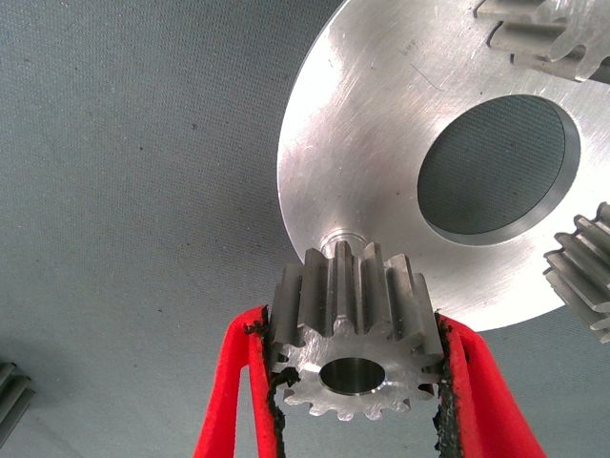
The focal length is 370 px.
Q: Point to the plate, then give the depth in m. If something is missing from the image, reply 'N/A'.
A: (381, 143), 0.11 m
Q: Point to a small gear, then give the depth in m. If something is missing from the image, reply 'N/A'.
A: (355, 348), 0.08 m
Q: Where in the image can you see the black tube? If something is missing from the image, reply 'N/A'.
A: N/A
